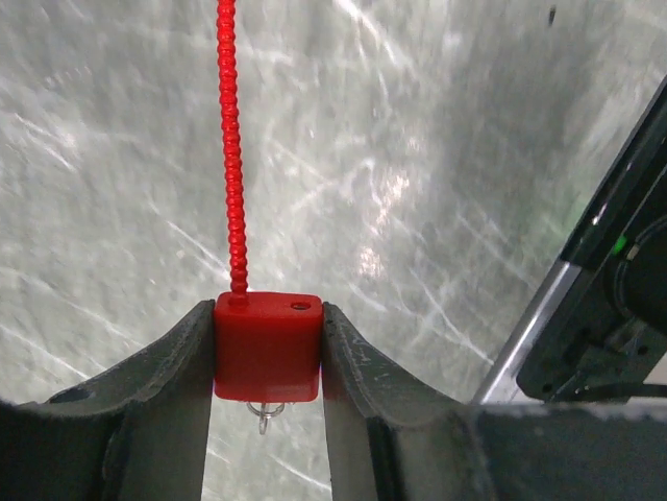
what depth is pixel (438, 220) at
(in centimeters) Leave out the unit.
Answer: 23.8
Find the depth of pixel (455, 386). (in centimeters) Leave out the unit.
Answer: 28.2
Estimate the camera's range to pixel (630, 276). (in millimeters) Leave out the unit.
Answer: 238
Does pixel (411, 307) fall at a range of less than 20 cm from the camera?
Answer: Nope.
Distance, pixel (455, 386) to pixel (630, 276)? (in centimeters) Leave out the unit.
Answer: 11.1
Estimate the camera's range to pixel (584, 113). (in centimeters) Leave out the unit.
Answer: 22.7
